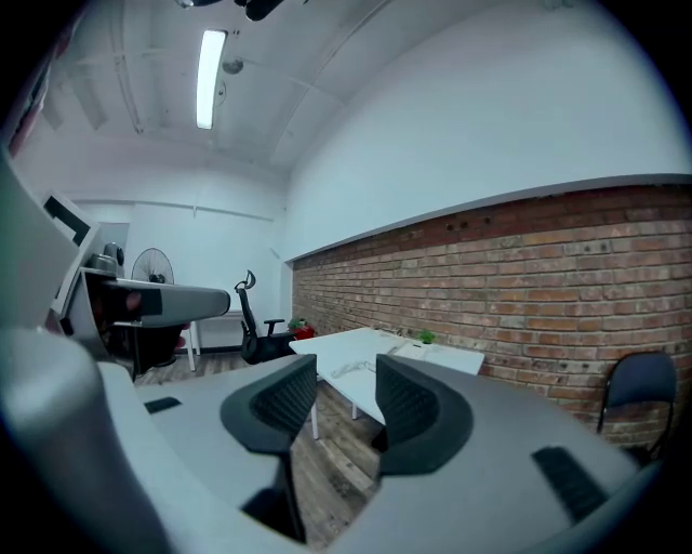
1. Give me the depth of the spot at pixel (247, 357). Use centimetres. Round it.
122
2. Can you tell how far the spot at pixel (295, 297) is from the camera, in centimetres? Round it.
240
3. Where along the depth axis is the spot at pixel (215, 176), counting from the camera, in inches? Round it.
78
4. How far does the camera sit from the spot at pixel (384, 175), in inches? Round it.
37
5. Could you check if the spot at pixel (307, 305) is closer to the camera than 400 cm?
yes
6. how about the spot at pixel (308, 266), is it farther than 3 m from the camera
no
